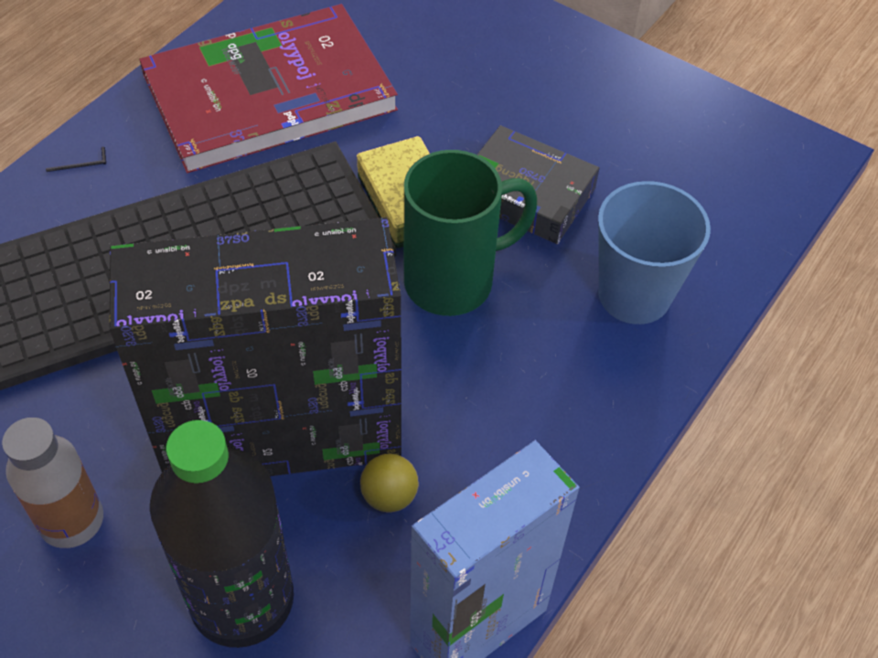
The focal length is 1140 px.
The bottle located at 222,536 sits 617 millimetres from the camera.
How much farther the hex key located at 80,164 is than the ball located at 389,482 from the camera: 207 millimetres.
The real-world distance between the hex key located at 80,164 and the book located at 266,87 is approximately 173 millimetres.
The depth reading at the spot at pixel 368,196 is 963 millimetres.
